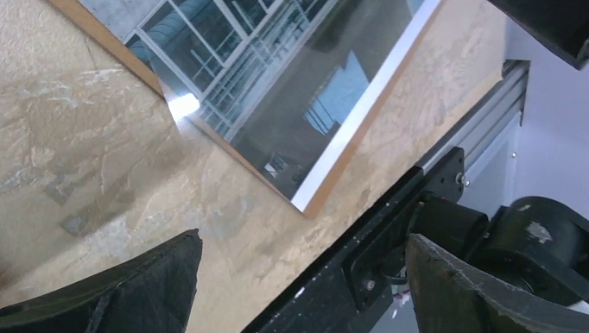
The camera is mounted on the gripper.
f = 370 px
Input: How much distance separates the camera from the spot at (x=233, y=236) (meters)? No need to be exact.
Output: ~0.21 m
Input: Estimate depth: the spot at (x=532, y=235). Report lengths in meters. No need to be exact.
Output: ~0.26 m
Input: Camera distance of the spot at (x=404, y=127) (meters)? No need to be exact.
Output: ~0.31 m
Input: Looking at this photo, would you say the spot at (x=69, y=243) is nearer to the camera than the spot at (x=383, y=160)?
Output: yes
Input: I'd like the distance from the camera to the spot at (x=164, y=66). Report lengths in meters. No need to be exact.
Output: ~0.16 m
